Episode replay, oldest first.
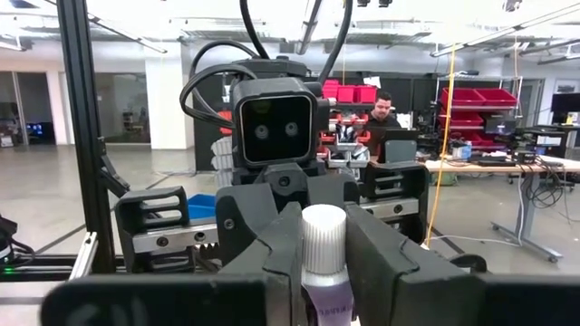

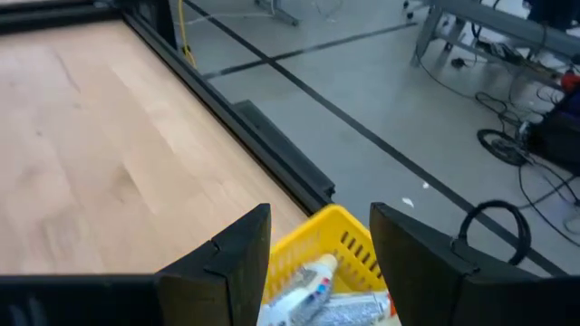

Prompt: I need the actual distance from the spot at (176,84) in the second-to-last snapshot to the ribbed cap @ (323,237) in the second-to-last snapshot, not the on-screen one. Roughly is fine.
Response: Just about 5.7 m.

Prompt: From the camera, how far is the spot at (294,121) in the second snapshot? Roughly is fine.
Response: Looks like 1.7 m.

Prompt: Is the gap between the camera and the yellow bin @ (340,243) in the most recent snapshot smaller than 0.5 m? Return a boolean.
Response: True

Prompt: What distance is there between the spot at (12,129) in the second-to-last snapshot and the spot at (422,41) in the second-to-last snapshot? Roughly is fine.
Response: I get 7.1 m.

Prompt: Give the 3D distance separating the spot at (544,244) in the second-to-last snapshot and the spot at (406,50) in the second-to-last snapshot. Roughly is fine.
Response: Around 3.5 m.

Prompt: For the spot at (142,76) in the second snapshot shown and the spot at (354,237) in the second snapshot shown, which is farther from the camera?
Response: The spot at (142,76) in the second snapshot shown is more distant.

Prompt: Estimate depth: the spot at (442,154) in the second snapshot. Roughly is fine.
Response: The spot at (442,154) in the second snapshot sits about 1.7 m away.

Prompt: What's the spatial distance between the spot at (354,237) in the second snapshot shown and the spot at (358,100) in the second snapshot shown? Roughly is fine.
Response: Somewhere around 1.9 m.

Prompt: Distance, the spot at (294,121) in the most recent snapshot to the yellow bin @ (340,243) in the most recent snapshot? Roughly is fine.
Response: About 1.5 m, straight-line.

